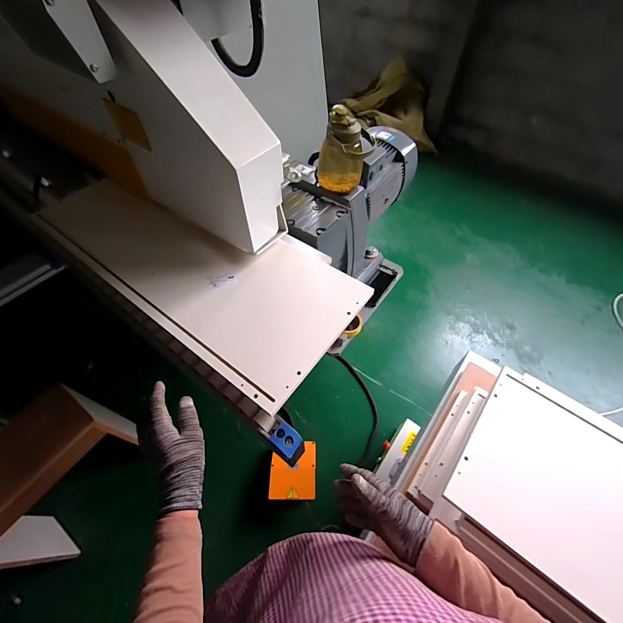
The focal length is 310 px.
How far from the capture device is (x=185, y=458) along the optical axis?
409 millimetres

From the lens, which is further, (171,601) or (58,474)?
(58,474)

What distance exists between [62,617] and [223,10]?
1877 millimetres

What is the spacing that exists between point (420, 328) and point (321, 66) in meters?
1.287

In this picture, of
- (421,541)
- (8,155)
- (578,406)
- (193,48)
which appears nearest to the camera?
(421,541)

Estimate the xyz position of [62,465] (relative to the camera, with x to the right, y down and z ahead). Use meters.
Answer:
(-0.703, 0.435, 0.867)

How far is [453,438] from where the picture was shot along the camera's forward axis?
77.7cm

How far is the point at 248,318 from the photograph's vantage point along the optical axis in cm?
63.0

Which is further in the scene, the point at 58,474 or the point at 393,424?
the point at 393,424

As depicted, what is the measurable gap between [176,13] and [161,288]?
0.477 meters

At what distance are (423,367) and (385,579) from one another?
137.6 cm

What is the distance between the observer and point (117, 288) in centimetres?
64.3

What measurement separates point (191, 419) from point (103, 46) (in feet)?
1.865

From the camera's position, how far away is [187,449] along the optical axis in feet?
1.348

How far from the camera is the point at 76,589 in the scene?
1152 mm

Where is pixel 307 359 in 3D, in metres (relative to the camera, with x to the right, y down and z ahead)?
(-0.008, 0.088, 0.562)

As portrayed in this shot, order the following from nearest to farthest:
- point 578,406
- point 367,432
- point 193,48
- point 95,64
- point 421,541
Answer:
point 421,541 → point 95,64 → point 193,48 → point 578,406 → point 367,432

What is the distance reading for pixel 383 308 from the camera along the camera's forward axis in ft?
5.773

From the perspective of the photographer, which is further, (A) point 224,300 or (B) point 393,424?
(B) point 393,424

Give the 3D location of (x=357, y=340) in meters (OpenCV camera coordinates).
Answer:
(0.251, 0.158, 1.668)

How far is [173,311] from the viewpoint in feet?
1.981

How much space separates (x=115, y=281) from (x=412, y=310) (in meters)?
1.497

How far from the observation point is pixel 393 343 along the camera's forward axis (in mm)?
1693
